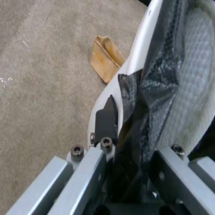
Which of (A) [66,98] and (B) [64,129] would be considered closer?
(B) [64,129]

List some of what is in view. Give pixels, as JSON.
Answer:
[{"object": "bin wall", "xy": [139, 51]}, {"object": "slipper", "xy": [199, 74]}]

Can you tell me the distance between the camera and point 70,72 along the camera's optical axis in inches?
22.02

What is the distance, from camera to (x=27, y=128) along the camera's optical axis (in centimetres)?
41.0

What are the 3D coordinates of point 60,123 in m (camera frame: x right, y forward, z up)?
(-0.151, 0.458, -0.037)

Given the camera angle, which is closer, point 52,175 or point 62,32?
point 52,175

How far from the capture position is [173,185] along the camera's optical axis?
77 millimetres

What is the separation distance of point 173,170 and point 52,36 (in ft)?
2.085

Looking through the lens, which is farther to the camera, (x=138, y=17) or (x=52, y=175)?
(x=138, y=17)

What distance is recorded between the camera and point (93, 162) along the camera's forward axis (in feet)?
0.266

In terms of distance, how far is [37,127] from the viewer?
42.3 cm

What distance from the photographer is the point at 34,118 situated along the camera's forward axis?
0.431 m

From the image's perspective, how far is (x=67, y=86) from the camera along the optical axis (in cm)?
52.7

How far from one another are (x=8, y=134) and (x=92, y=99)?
28.2 cm

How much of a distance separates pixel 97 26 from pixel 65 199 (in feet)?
2.577

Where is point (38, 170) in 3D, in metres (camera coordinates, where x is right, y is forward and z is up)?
(-0.182, 0.379, -0.125)

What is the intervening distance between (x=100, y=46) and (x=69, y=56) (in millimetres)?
132

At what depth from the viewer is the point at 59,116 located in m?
0.466
